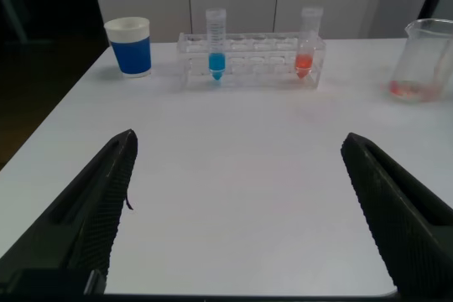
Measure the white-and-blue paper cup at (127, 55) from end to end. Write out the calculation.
True span: about 10.6 cm
Edge pixels: (126, 18), (129, 76)
Span in pixels = sqrt((129 - 126)^2 + (76 - 18)^2) = 58 px
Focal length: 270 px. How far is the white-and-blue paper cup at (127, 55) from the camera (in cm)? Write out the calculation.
Depth = focal length * true span / span in pixels = 270 * 10.6 / 58 = 49.3 cm
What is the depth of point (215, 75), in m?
0.460
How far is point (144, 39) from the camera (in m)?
0.474
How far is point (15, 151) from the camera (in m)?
1.578
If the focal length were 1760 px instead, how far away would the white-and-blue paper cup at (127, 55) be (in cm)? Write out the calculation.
Depth = focal length * true span / span in pixels = 1760 * 10.6 / 58 = 321.7 cm
